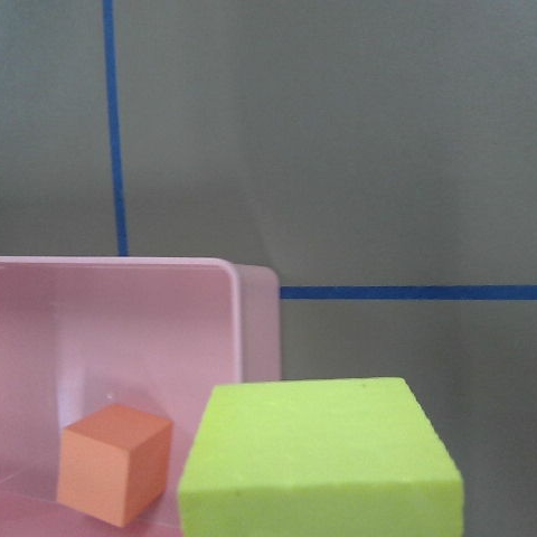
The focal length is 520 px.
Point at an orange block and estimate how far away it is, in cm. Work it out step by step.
Pixel: (114, 450)
Edges: (61, 458), (165, 470)
Apparent size = √((165 - 61)² + (470 - 458)²) = 105 px
True size ≈ 8.1 cm
Distance = focal length × true size / apparent size = 520 × 8.1 / 105 = 40.1 cm
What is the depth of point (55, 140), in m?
0.463
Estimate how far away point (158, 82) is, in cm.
42.6
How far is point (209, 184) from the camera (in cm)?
41.4
